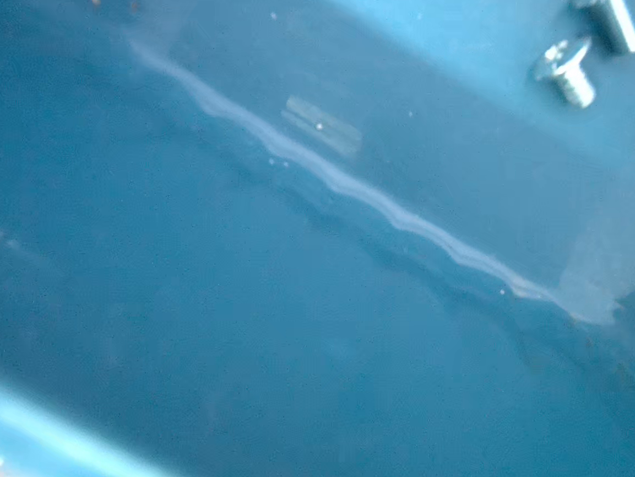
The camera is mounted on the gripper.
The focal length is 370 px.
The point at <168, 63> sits 8.7 centimetres from the camera.
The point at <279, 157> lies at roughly 8.4 centimetres from the camera.
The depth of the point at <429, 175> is 8.0 centimetres.
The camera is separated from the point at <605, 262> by 7.5 centimetres.
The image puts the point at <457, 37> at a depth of 7.3 centimetres.
